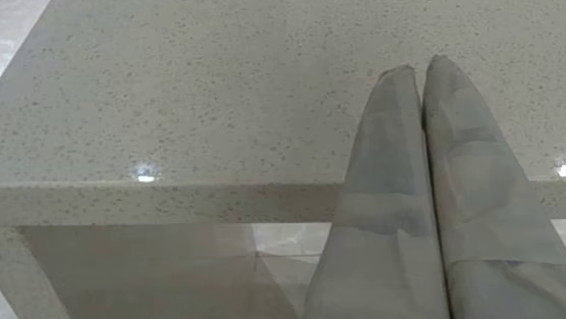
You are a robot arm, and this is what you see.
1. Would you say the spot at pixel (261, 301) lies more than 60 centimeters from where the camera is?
Yes.
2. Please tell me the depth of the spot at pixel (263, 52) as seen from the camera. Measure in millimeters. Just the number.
541
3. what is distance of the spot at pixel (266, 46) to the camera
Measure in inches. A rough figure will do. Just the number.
22
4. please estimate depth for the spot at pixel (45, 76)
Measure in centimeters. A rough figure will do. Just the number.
54
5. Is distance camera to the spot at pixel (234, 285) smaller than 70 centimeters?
No.
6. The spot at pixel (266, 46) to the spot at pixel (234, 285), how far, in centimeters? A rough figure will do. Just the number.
81
